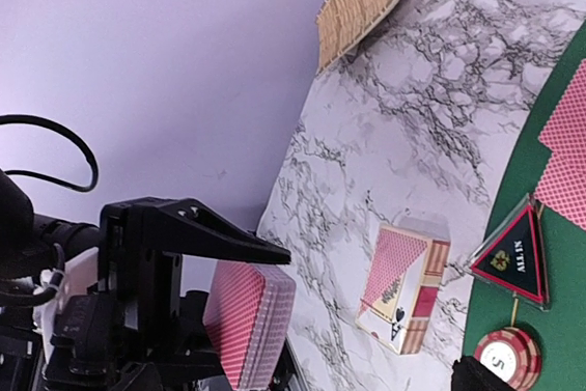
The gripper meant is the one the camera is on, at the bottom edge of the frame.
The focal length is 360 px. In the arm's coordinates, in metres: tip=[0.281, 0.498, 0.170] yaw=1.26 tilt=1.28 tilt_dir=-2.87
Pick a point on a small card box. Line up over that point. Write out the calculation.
Small card box: pixel (402, 285)
Spot straight below the gripper: (543, 353)
Offset right in the image ≈ -0.095 m
Offset up in the image ≈ 0.065 m
Image right, in the arm's axes = (cos(yaw), sin(yaw)) = (cos(1.26), sin(1.26)) = (0.306, 0.952)
Image up, in the arm's axes = (-sin(yaw), cos(yaw)) = (-0.952, 0.306)
Move = offset right × image right + offset up × image up = -0.095 × (0.306, 0.952) + 0.065 × (-0.952, 0.306) = (-0.091, -0.071) m
New position = tip + move = (0.281, 0.498) + (-0.091, -0.071) = (0.190, 0.427) m
Length of the move = √((-0.091)² + (-0.071)²) = 0.115 m
Lined up before the move (within 0.02 m)? 0.115 ≥ 0.02, so no
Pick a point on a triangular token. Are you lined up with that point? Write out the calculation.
Triangular token: pixel (515, 254)
Spot straight below the gripper: (543, 353)
Offset right in the image ≈ -0.005 m
Offset up in the image ≈ 0.061 m
Image right, in the arm's axes = (cos(yaw), sin(yaw)) = (cos(1.26), sin(1.26)) = (0.306, 0.952)
Image up, in the arm's axes = (-sin(yaw), cos(yaw)) = (-0.952, 0.306)
Move = offset right × image right + offset up × image up = -0.005 × (0.306, 0.952) + 0.061 × (-0.952, 0.306) = (-0.060, 0.014) m
New position = tip + move = (0.281, 0.498) + (-0.060, 0.014) = (0.221, 0.512) m
Length of the move = √((-0.060)² + 0.014²) = 0.062 m
Lined up (within 0.02 m)? 0.062 ≥ 0.02, so no
